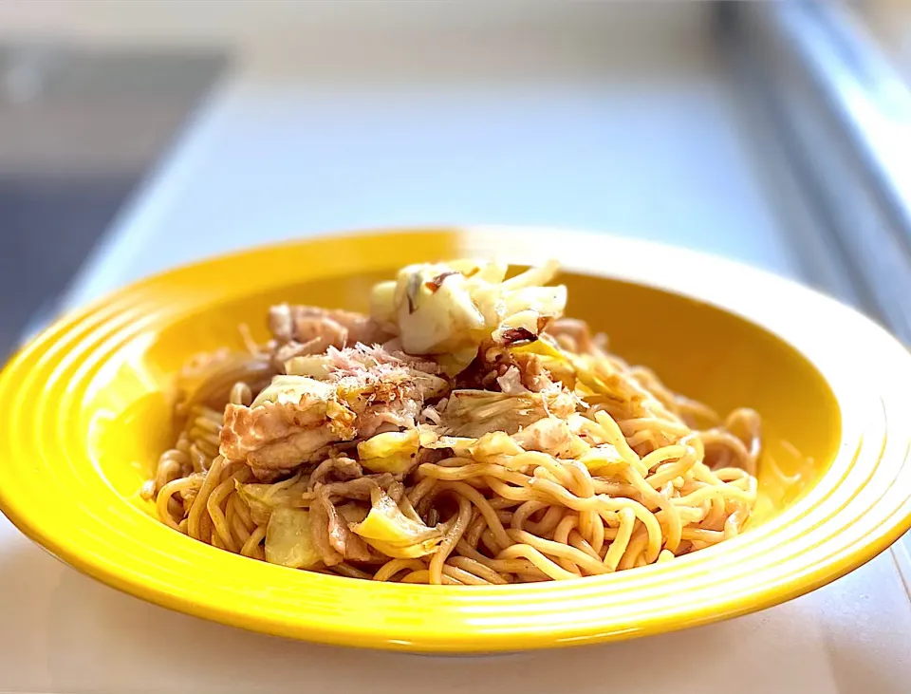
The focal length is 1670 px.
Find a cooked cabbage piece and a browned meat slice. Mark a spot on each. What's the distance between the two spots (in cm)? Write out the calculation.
Cooked cabbage piece: at (464, 306), depth ≈ 45.8 cm
Browned meat slice: at (329, 407), depth ≈ 43.4 cm
Gap in the image plane ≈ 4.4 cm
Depth gap = 45.8 - 43.4 = 2.4 cm
Total distance = √(gap in the image plane² + depth gap²) = √(4.4² + 2.4²) = 5.0 cm
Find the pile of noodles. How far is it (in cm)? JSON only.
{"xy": [490, 480], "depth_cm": 44.8}
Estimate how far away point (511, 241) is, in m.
0.587
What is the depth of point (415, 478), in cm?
44.8
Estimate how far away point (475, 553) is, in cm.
44.3
